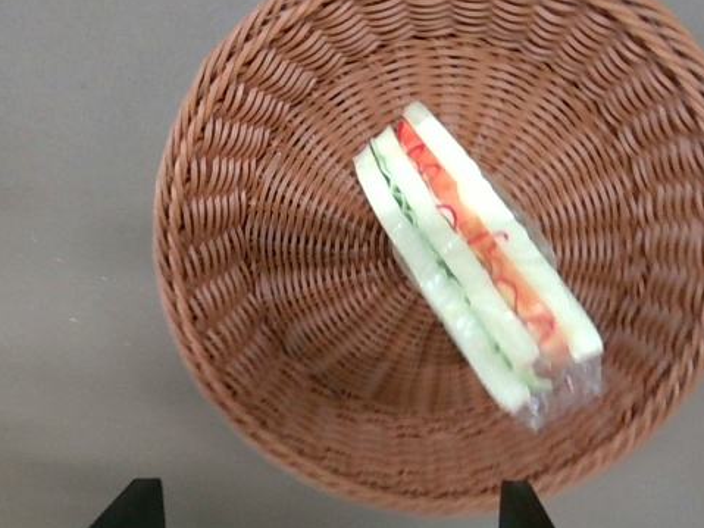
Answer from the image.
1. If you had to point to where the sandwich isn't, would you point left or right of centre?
Left.
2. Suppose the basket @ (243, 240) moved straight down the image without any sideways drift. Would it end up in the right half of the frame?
No.
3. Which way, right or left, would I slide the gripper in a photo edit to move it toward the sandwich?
Right.
